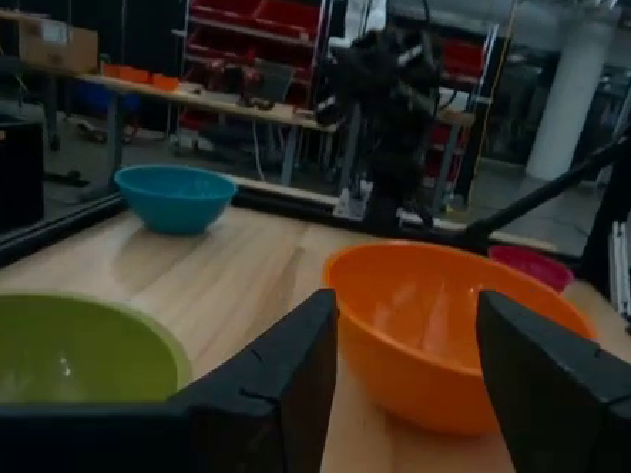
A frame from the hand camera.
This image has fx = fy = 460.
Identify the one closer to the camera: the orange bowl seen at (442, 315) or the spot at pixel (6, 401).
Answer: the spot at pixel (6, 401)
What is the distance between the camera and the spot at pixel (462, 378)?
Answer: about 27.1 centimetres
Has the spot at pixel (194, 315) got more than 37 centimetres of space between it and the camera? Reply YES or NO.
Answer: YES
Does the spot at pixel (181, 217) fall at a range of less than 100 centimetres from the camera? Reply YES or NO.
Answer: YES
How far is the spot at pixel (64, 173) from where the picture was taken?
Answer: about 332.0 centimetres
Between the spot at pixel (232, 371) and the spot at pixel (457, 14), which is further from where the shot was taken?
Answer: the spot at pixel (457, 14)
